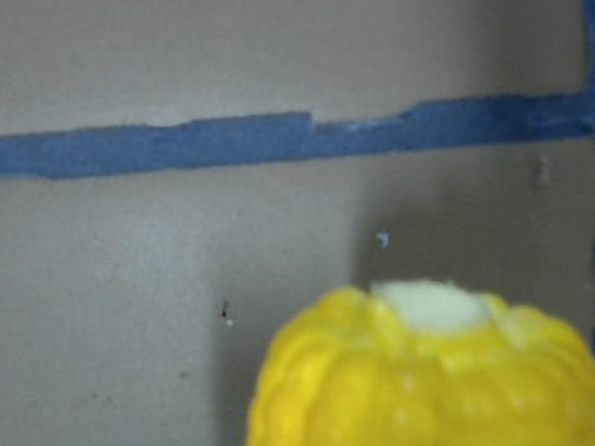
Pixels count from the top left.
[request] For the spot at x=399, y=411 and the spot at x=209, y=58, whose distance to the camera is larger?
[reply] spot at x=209, y=58
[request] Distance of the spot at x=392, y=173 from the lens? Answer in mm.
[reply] 173
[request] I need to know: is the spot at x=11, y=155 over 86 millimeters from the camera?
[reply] Yes.
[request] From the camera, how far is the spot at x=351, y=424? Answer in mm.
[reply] 105
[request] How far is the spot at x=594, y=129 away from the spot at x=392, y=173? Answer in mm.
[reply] 45
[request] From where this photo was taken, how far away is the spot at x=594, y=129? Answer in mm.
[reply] 169
